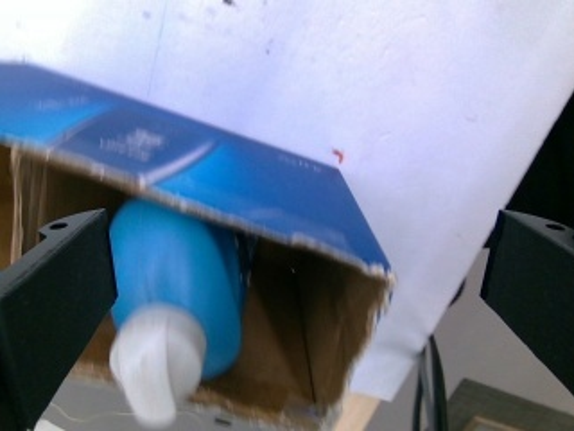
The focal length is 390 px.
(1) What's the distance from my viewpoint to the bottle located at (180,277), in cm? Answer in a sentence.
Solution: From where the picture was taken, the bottle located at (180,277) is about 15.0 centimetres away.
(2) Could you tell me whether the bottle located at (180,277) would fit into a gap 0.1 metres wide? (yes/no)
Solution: yes
